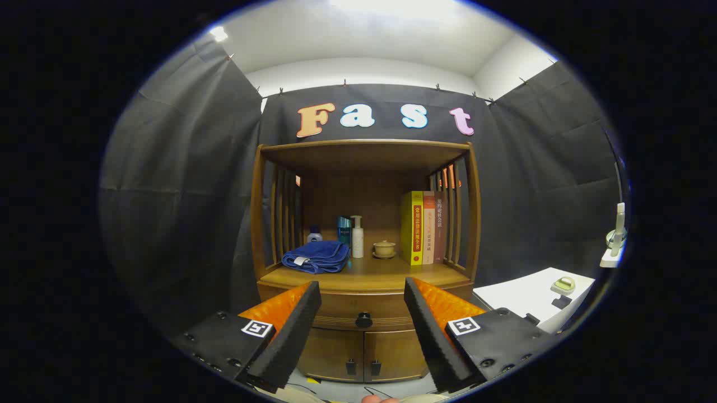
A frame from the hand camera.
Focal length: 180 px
Q: i need the depth for the spot at (434, 78)
[a] 2.675 m
[b] 3.881 m
[c] 1.271 m
[d] 1.844 m
A: c
Q: Looking at this photo, what's the depth of the drawer near (363, 313)?
[a] 0.190 m
[b] 0.362 m
A: b
Q: How long would a straight line from the spot at (506, 244) to the drawer near (363, 313) be?
[a] 1.288 m
[b] 0.737 m
A: a
Q: Let me know the depth of the spot at (340, 301).
[a] 0.118 m
[b] 0.374 m
[c] 0.667 m
[d] 0.210 m
A: b
Q: How far is the spot at (433, 199) to the spot at (451, 105)?
[a] 1.288 m
[b] 1.990 m
[c] 3.076 m
[d] 4.755 m
A: a
